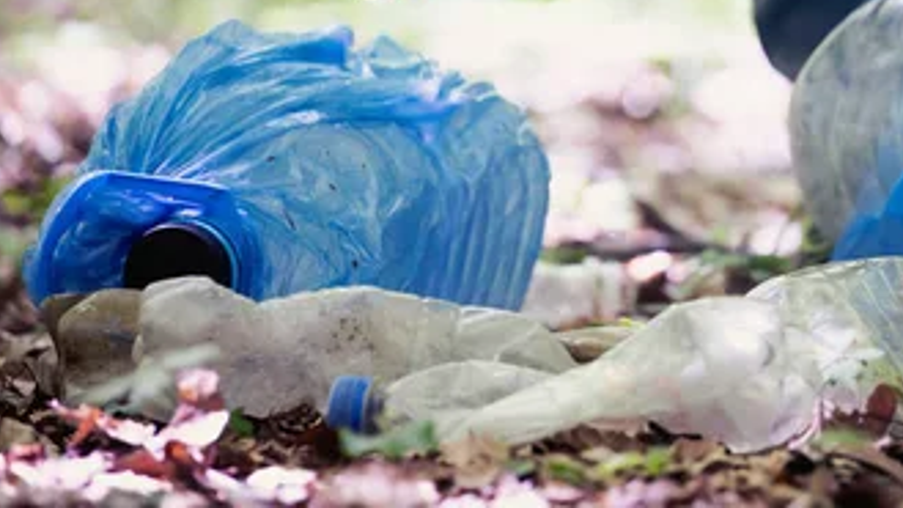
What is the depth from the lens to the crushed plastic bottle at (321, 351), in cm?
220.0
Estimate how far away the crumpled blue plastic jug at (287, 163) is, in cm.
236.4
